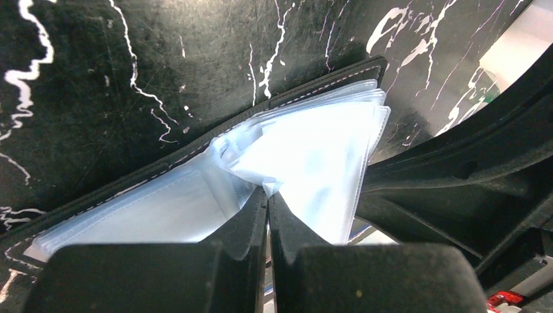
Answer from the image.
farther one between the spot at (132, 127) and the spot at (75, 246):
spot at (132, 127)
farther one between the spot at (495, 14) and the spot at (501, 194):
spot at (495, 14)
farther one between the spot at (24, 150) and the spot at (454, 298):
spot at (24, 150)
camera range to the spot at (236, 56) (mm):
88
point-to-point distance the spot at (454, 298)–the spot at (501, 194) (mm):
112
